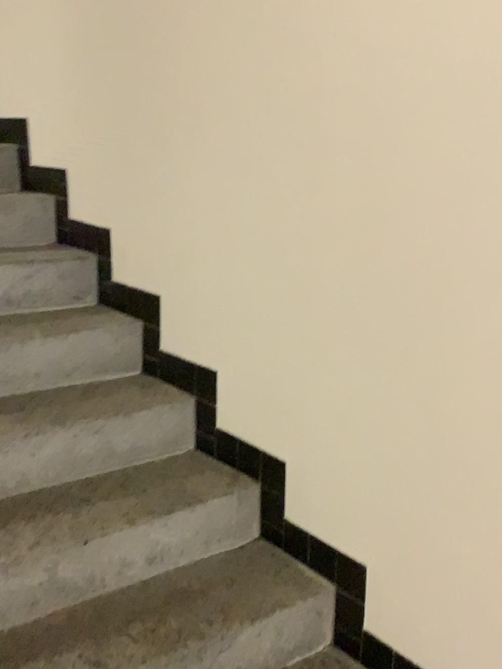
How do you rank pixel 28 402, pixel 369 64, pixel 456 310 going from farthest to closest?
pixel 28 402
pixel 369 64
pixel 456 310

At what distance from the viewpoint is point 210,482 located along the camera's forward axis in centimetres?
213

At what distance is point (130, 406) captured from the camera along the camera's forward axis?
2224 millimetres

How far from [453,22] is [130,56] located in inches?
45.9

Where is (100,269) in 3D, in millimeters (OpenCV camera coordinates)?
(-496, -213, 2683)

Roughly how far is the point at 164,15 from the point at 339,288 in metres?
0.95

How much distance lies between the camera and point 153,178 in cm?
235

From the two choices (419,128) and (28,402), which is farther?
(28,402)

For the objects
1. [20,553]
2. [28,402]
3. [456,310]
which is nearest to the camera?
[456,310]

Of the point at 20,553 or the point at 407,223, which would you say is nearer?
the point at 407,223

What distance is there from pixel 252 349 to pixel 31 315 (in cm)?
79

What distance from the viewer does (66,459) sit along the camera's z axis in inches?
81.6

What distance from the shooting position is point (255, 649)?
180 cm

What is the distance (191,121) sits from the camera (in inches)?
85.1

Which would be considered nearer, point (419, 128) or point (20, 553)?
point (419, 128)

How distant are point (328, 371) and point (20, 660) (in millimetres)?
893

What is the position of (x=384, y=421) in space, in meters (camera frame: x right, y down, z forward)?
(0.29, 0.19, 1.72)

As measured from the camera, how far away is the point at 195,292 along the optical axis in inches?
88.3

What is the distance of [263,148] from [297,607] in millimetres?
1080

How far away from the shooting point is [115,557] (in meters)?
1.86

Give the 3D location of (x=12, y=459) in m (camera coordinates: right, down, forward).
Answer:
(-0.59, 0.31, 1.99)

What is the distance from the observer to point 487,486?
4.98ft

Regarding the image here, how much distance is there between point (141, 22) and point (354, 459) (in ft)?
4.43
